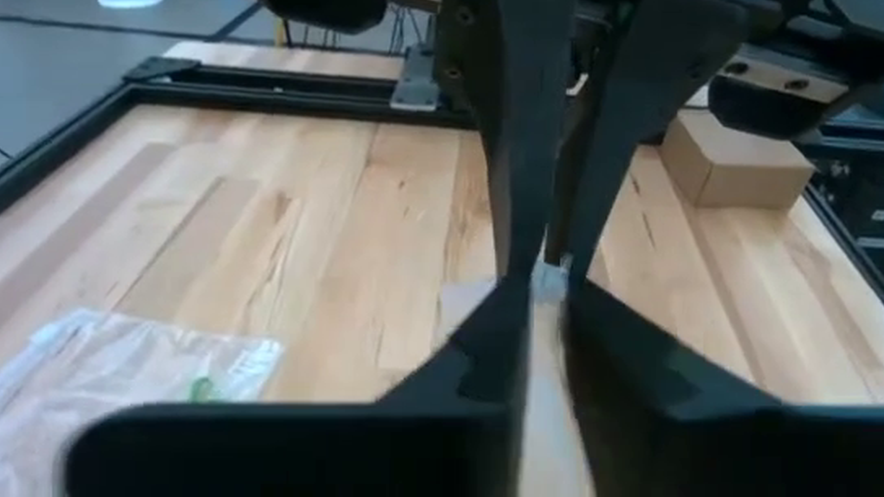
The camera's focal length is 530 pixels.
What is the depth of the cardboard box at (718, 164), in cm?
51.2
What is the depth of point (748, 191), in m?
0.507
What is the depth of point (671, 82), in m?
0.134
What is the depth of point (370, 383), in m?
0.331
